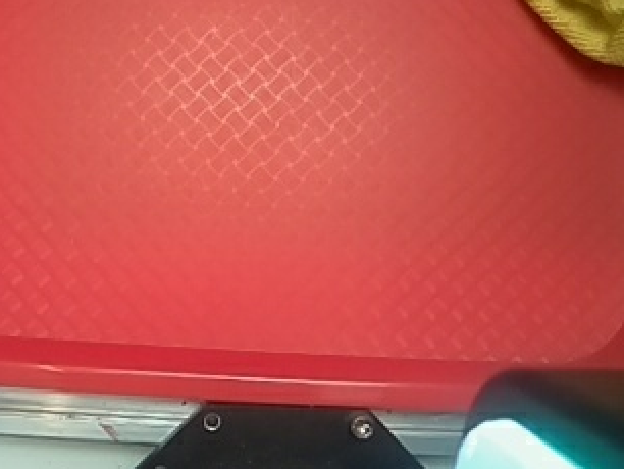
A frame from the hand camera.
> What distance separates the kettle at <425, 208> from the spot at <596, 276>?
Not in this picture
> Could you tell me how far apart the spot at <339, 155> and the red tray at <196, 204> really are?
2.6 inches
